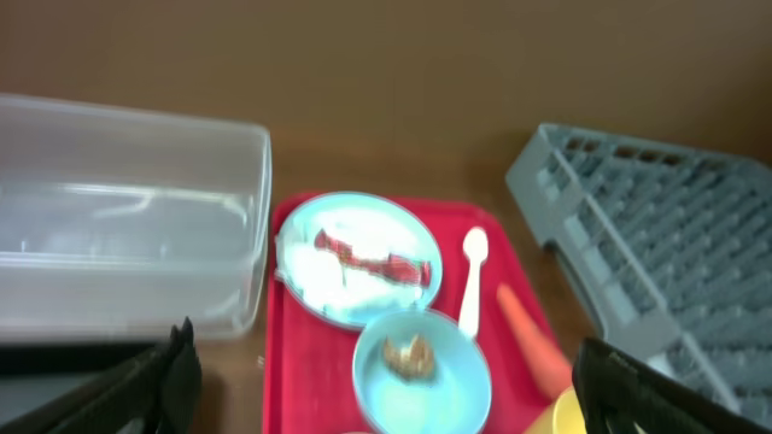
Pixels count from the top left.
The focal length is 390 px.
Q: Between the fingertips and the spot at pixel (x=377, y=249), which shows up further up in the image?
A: the spot at pixel (x=377, y=249)
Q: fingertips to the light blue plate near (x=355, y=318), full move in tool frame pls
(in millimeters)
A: left: 30 mm / down: 184 mm / forward: 228 mm
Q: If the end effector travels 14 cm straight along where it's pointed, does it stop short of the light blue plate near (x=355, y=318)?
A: yep
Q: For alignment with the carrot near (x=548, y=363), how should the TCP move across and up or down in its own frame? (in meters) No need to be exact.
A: right: 0.16 m / down: 0.22 m
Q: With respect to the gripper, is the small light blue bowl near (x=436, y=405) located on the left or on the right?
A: right
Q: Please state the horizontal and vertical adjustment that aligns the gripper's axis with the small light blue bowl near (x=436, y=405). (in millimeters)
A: right: 45 mm / down: 234 mm
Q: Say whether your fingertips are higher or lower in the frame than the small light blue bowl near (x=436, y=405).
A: higher
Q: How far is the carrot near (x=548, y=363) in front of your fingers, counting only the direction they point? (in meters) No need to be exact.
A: 0.21 m
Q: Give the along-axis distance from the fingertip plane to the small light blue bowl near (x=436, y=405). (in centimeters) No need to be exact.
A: 17 cm
